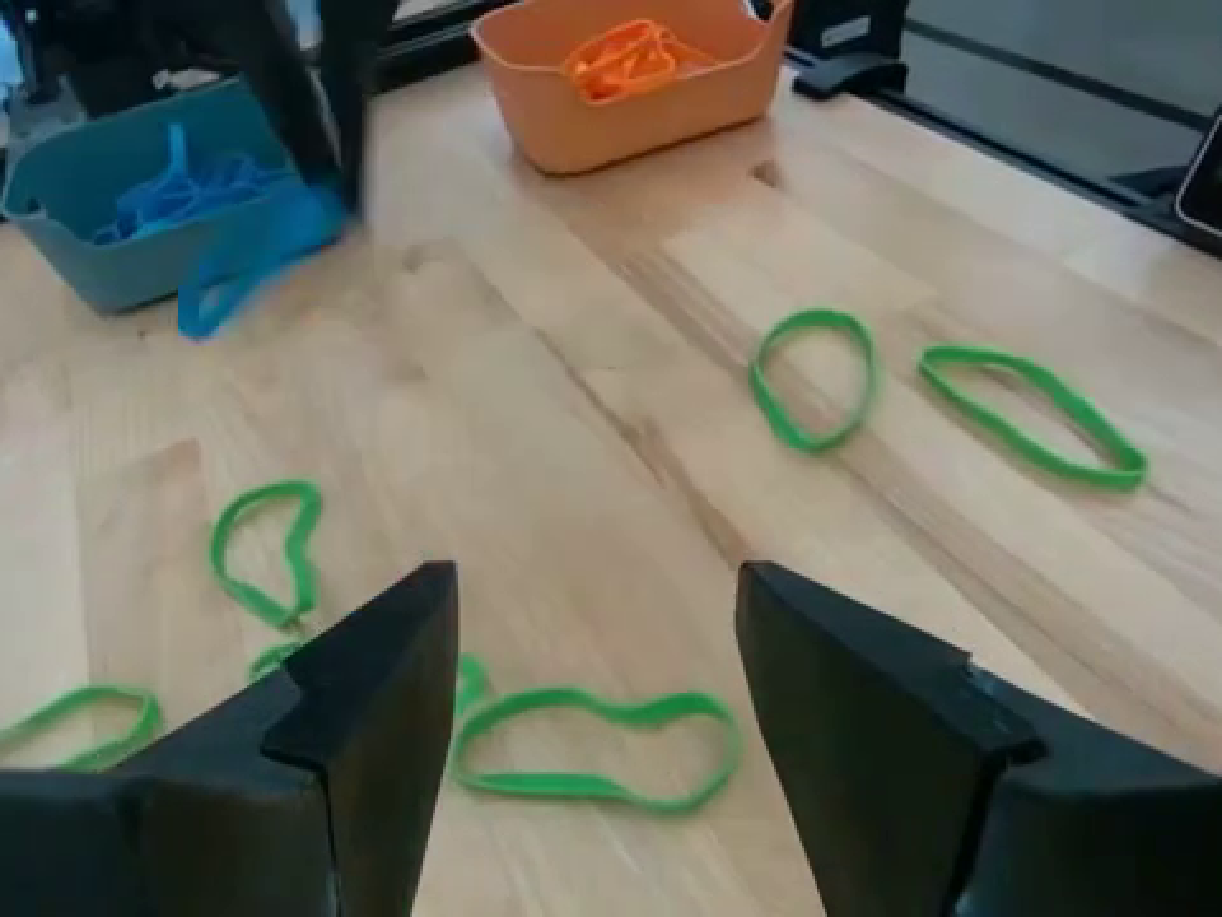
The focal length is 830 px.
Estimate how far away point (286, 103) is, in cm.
22.0
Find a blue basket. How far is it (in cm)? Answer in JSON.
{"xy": [70, 179], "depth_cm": 42.8}
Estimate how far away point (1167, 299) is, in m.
0.291
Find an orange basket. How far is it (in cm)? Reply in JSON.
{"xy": [622, 75], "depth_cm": 41.2}
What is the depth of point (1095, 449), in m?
0.250
